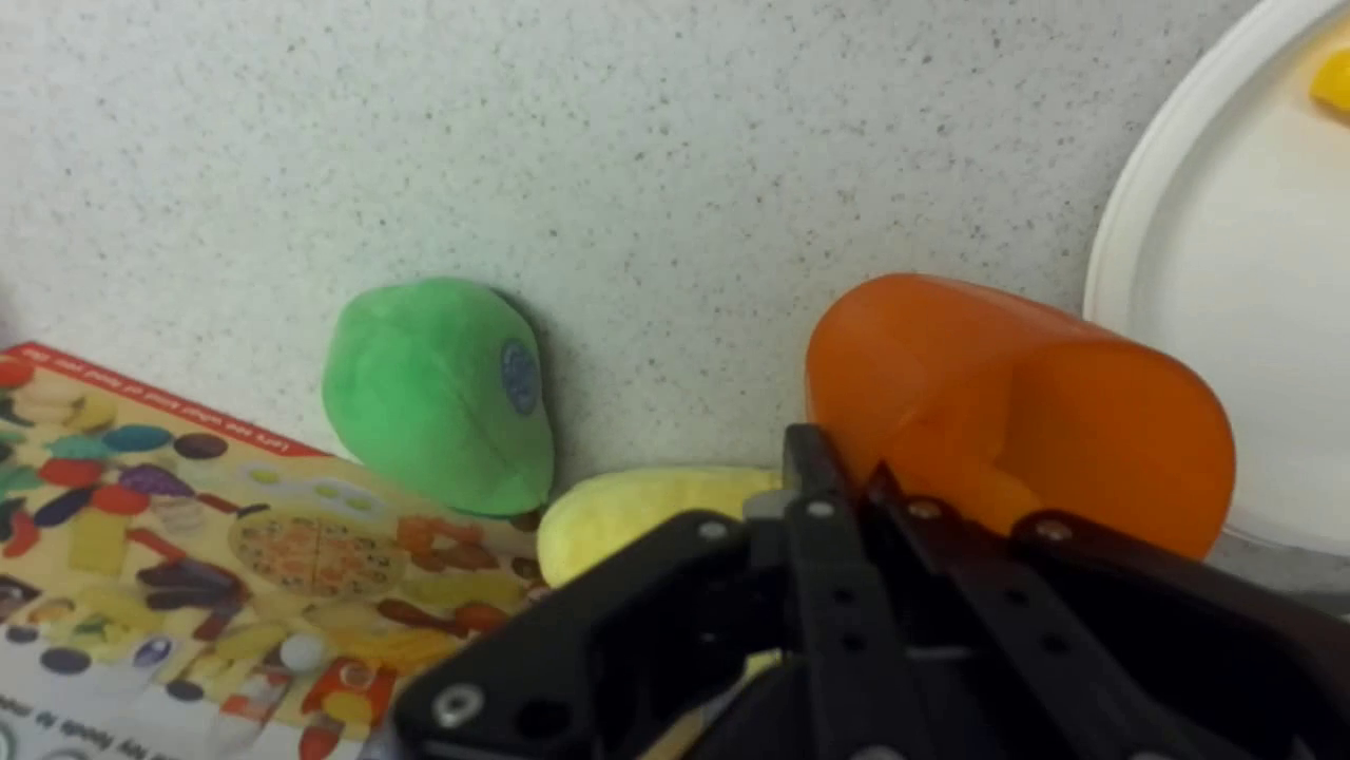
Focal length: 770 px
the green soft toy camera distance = 20.9 centimetres
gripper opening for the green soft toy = 6.2 centimetres
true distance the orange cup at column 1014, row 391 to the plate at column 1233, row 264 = 10.0 centimetres
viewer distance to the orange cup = 16.5 centimetres
